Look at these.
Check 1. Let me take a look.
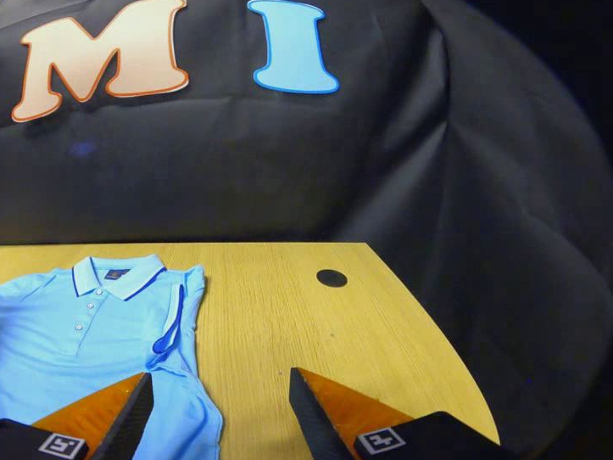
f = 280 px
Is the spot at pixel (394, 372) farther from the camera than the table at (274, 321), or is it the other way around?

table at (274, 321)

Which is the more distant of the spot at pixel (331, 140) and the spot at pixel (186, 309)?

spot at pixel (331, 140)

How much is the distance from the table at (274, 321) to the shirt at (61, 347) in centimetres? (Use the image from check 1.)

28.2

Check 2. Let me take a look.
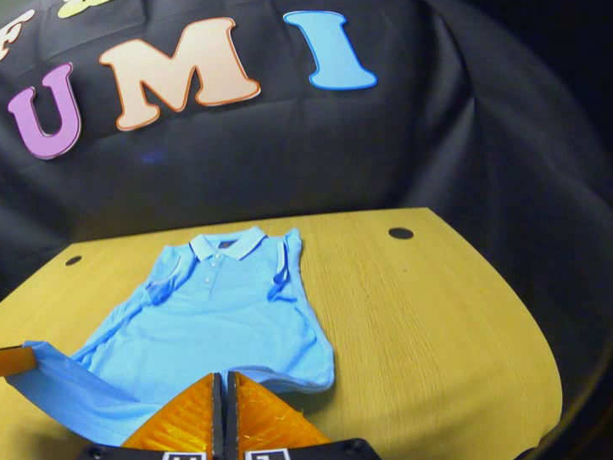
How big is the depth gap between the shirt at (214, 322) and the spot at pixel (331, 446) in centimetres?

26.7

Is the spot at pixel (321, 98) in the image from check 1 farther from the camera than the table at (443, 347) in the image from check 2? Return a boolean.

true

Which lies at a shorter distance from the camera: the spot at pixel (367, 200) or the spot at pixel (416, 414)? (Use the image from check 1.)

spot at pixel (416, 414)

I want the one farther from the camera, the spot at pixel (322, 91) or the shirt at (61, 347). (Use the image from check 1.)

spot at pixel (322, 91)

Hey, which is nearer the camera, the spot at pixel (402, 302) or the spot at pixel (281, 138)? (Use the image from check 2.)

spot at pixel (402, 302)

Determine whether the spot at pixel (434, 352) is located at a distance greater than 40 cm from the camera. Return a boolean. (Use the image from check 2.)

false

